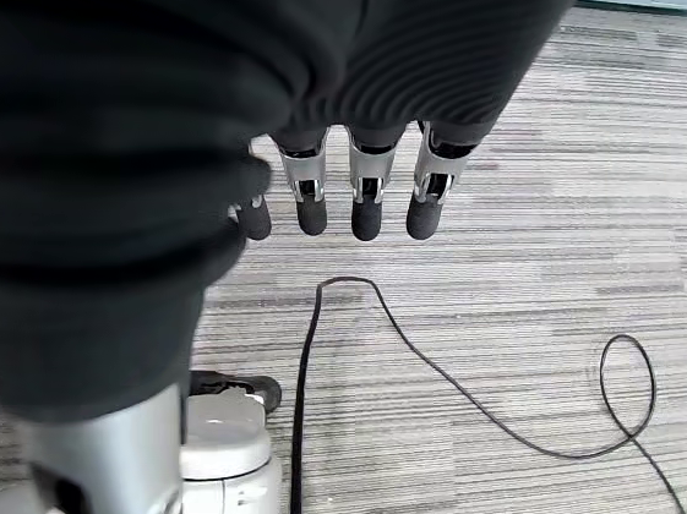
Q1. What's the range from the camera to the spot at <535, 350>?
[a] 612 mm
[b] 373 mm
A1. a

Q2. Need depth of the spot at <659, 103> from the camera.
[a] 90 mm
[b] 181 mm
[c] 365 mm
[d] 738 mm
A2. d

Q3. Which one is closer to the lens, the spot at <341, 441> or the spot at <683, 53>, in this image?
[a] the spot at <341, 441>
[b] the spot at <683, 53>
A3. a

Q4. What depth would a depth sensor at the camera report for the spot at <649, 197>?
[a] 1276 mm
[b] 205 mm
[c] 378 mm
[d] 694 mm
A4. d

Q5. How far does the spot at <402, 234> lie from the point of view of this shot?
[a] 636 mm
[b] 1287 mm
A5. a

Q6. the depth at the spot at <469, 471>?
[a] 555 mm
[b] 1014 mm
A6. a

